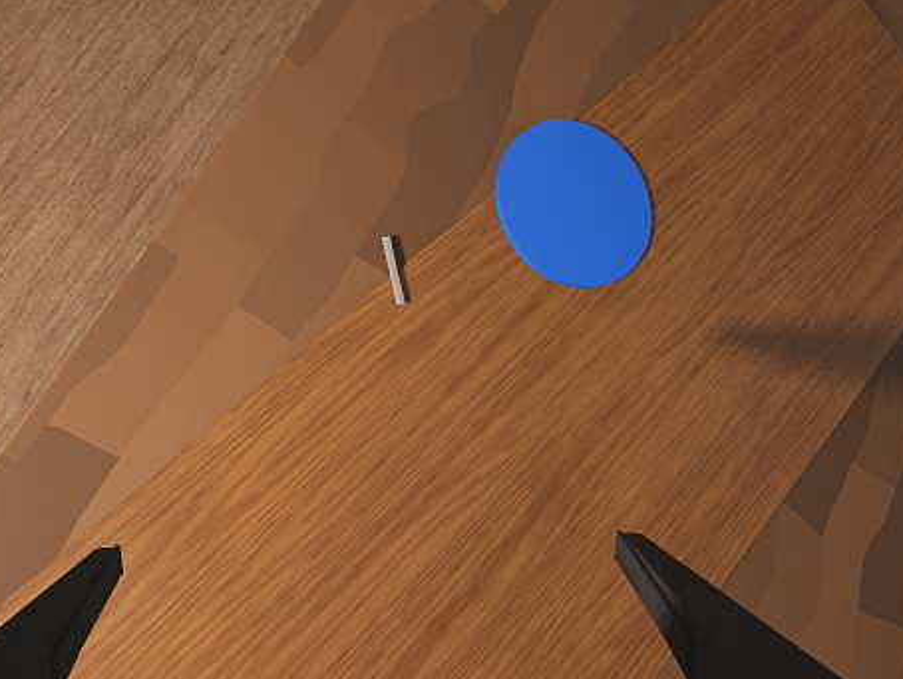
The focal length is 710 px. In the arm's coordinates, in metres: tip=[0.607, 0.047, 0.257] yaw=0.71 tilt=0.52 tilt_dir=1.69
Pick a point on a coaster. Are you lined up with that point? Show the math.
Coaster: pixel (573, 204)
Going straight down, the gripper lands at: (231, 493)
Gap right in the image: about 0.192 m
Gap up in the image: about 0.149 m
Image right, in the arm's axes = (cos(yaw), sin(yaw)) = (cos(0.71), sin(0.71)) = (0.758, 0.652)
Image up, in the arm's axes = (-sin(yaw), cos(yaw)) = (-0.652, 0.758)
Move = gap right * image right + gap up * image up = 0.192 * (0.758, 0.652) + 0.149 * (-0.652, 0.758) = (0.048, 0.238) m
New position = tip + move = (0.607, 0.047) + (0.048, 0.238) = (0.655, 0.285) m
Length of the move = sqrt(0.048^2 + 0.238^2) = 0.243 m
Lined up (within 0.02 m)? 0.243 >= 0.02, so no
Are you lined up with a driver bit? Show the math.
Driver bit: pixel (392, 269)
Going straight down, the gripper lands at: (231, 493)
Gap right in the image: about 0.081 m
Gap up in the image: about 0.106 m
Image right, in the arm's axes = (cos(yaw), sin(yaw)) = (cos(0.71), sin(0.71)) = (0.758, 0.652)
Image up, in the arm's axes = (-sin(yaw), cos(yaw)) = (-0.652, 0.758)
Move = gap right * image right + gap up * image up = 0.081 * (0.758, 0.652) + 0.106 * (-0.652, 0.758) = (-0.008, 0.133) m
New position = tip + move = (0.607, 0.047) + (-0.008, 0.133) = (0.599, 0.180) m
Length of the move = sqrt((-0.008)^2 + 0.133^2) = 0.133 m
Lined up (within 0.02 m)? 0.133 >= 0.02, so no
